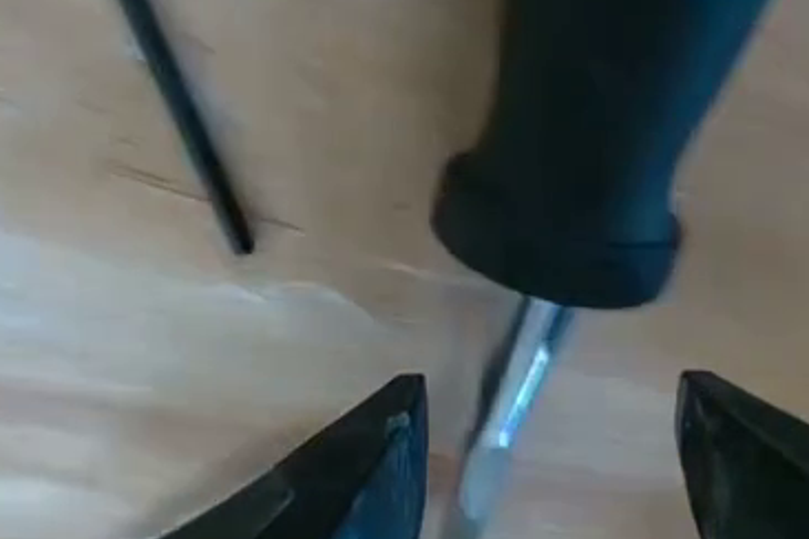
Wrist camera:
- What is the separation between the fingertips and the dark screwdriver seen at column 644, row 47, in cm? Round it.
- approximately 5 centimeters
